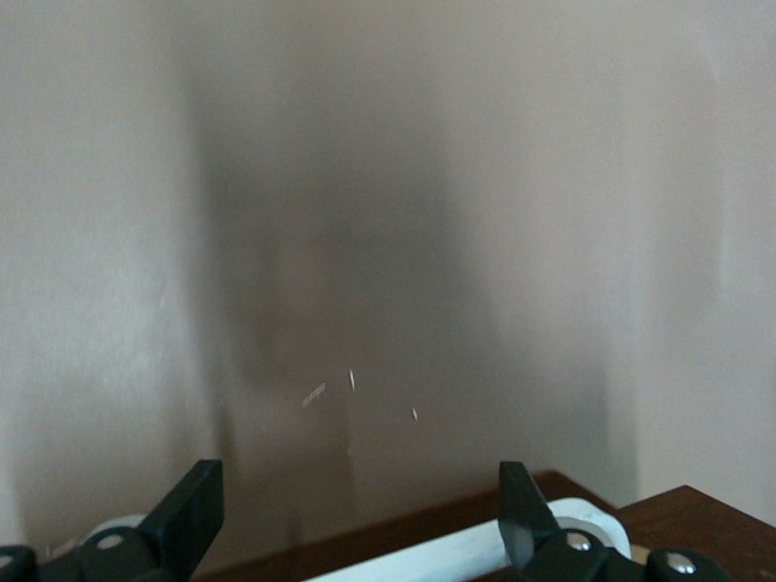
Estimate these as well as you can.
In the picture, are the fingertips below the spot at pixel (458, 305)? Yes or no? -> Yes
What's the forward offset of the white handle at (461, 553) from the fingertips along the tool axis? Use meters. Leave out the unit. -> 0.020
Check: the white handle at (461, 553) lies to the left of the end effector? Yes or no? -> No
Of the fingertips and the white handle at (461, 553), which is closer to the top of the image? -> The fingertips
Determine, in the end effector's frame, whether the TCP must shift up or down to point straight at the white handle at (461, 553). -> down
